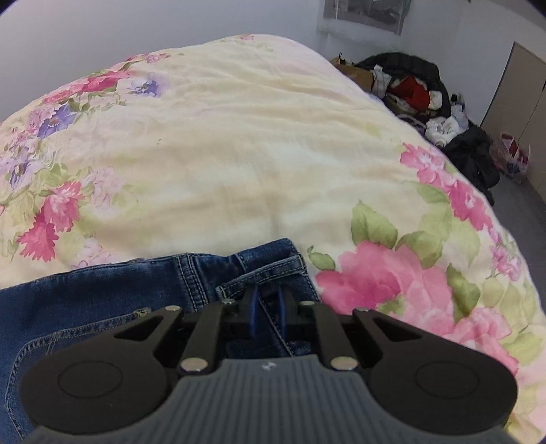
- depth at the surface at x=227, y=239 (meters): 0.191
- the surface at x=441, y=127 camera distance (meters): 1.162
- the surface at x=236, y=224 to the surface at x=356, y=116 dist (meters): 0.217
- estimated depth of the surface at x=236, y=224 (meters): 0.197
